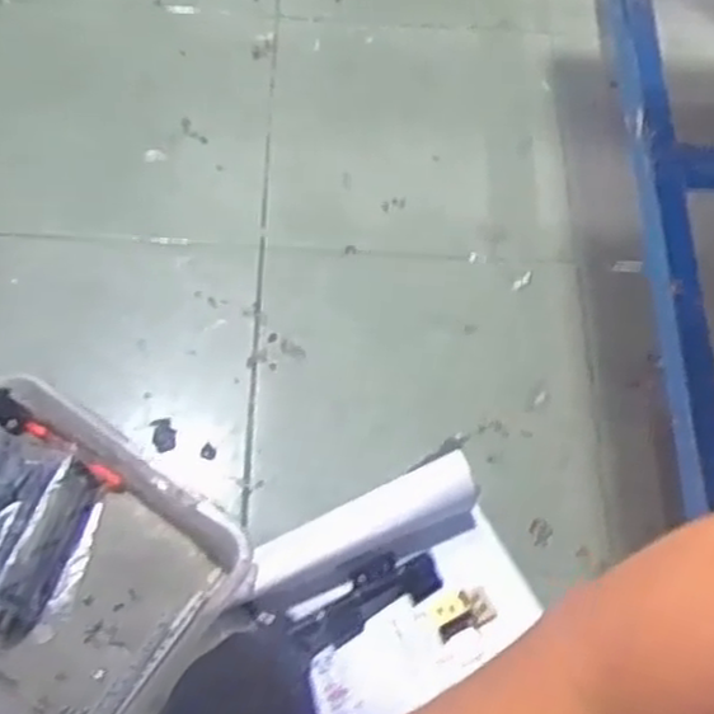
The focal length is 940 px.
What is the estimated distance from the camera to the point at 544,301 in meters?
1.139

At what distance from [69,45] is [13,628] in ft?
2.344

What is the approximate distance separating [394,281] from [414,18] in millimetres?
430

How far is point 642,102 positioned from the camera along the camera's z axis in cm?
105.6

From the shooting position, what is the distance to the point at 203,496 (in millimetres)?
952

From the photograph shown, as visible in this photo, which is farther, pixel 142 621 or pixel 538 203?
pixel 538 203

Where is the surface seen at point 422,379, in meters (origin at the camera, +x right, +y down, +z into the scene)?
(0.074, 0.026, 1.071)

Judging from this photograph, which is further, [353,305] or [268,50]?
[268,50]

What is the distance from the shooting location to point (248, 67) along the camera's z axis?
1.217 meters

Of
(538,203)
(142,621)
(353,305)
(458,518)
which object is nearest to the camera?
(142,621)

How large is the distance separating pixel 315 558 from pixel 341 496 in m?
0.097

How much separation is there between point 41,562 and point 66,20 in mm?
691

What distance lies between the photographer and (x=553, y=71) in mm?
1311

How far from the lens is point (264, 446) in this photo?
1.006 m

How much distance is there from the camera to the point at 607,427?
1.061 meters

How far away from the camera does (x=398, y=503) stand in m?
0.958

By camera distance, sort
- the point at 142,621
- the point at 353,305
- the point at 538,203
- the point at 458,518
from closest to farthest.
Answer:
the point at 142,621 < the point at 458,518 < the point at 353,305 < the point at 538,203

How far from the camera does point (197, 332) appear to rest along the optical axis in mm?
1041

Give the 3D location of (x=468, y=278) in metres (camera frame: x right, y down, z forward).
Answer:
(0.136, -0.095, 1.151)

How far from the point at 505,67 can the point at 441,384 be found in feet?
1.654

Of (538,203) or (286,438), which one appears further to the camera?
(538,203)

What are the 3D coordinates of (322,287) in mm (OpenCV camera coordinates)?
(-41, -81, 1108)

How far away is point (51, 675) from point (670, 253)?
721 millimetres
